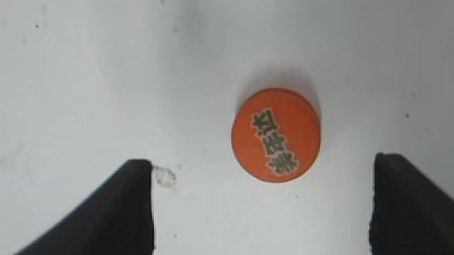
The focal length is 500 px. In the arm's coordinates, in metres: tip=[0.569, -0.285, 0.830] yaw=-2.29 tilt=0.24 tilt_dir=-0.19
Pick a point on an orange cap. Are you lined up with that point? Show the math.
Orange cap: pixel (277, 132)
Spot straight below the gripper: (275, 149)
Error right in the image ≈ 0.000 m
Error up in the image ≈ 0.006 m
Image right, in the arm's axes = (cos(yaw), sin(yaw)) = (cos(-2.29), sin(-2.29)) = (-0.659, -0.752)
Image up, in the arm's axes = (-sin(yaw), cos(yaw)) = (0.752, -0.659)
Move = error right × image right + error up × image up = 0.000 × (-0.659, -0.752) + 0.006 × (0.752, -0.659) = (0.005, -0.004) m
Target = tip + move = (0.569, -0.285) + (0.005, -0.004) = (0.574, -0.289) m
Distance to move = √(0.005² + (-0.004)²) = 0.006 m
Lined up (within 0.02 m)? 0.006 < 0.02, so yes
